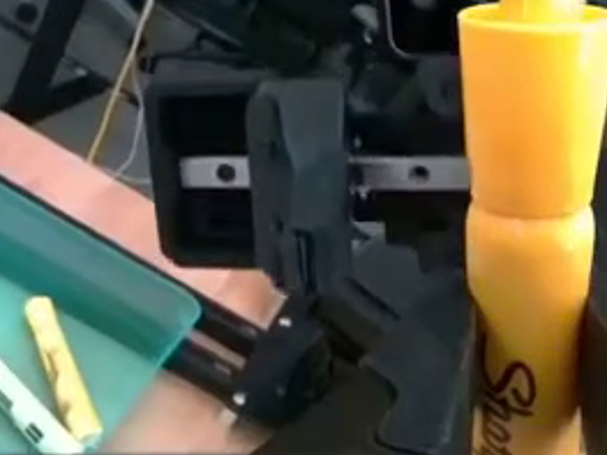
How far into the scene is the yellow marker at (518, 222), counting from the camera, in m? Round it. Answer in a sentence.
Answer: The yellow marker at (518, 222) sits about 0.1 meters away.
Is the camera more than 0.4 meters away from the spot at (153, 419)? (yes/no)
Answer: Yes.
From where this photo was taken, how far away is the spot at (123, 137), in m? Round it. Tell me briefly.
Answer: About 2.3 meters.
